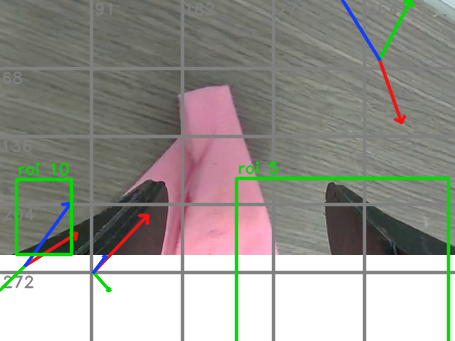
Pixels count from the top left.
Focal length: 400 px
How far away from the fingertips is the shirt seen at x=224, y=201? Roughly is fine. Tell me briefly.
About 0.03 m.
